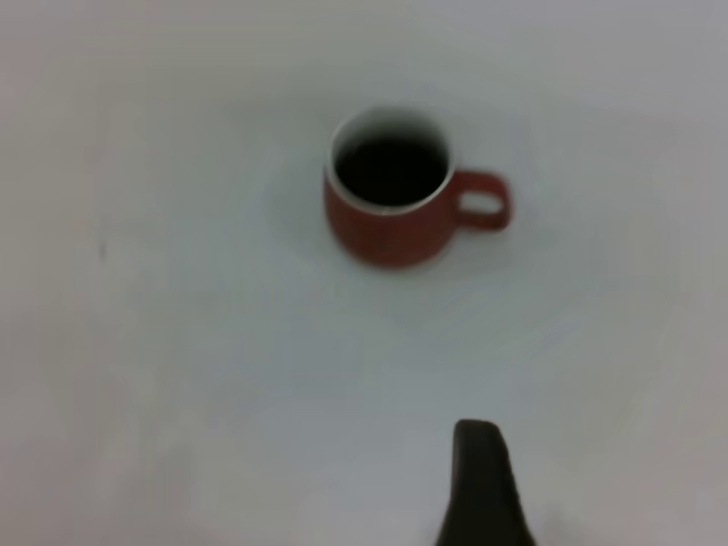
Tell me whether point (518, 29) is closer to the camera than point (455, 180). no
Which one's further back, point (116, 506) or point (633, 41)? Point (633, 41) is more distant.
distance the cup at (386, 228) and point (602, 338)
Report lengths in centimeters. Best guess: 16.7 cm.
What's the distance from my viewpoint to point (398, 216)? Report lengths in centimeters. About 41.7 cm.
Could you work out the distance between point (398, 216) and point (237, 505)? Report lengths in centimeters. approx 20.7 cm
